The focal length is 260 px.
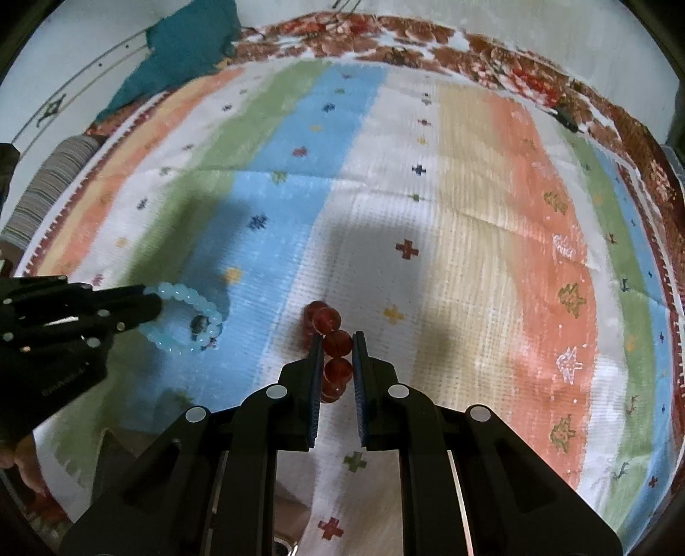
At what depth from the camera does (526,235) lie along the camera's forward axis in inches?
8.82

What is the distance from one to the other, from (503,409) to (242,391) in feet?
0.664

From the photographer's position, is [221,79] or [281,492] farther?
[221,79]

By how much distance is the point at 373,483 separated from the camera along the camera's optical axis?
0.464 ft

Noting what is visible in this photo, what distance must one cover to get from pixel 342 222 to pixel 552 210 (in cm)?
26.2

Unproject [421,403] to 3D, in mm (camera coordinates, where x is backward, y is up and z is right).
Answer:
(-73, -38, 25)

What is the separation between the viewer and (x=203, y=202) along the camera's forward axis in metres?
0.258

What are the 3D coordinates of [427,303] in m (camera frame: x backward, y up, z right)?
(-0.199, -0.019, 0.067)

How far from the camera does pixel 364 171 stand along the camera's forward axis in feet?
0.868

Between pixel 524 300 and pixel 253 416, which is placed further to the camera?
pixel 524 300

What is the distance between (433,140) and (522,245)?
17.4 cm

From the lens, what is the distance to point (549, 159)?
29.0cm

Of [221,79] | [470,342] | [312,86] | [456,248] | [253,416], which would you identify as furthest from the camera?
[221,79]

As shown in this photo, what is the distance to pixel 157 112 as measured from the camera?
0.404m

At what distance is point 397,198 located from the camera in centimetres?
24.3

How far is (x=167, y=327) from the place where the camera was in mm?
196

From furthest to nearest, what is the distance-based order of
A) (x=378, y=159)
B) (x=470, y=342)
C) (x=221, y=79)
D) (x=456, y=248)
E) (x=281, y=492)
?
1. (x=221, y=79)
2. (x=378, y=159)
3. (x=456, y=248)
4. (x=470, y=342)
5. (x=281, y=492)

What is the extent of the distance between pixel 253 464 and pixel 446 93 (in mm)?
536

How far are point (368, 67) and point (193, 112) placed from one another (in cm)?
36.0

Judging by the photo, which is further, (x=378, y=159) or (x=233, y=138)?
(x=233, y=138)

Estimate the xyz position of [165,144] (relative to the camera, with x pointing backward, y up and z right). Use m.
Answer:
(-0.326, 0.228, -0.298)

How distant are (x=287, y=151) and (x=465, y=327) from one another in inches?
10.70

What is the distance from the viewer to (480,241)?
8.67 inches
